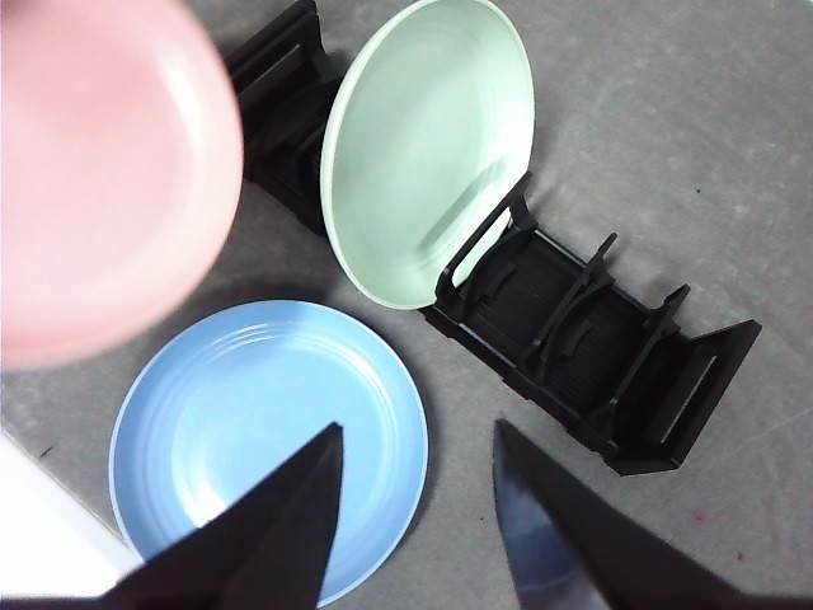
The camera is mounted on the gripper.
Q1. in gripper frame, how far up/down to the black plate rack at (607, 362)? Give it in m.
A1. Down: 0.13 m

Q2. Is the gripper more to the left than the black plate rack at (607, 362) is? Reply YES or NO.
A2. YES

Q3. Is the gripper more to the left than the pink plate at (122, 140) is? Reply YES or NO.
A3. NO

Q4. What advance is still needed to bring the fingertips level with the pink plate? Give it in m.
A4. 0.20 m

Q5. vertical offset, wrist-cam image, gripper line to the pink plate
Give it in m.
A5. Up: 0.04 m

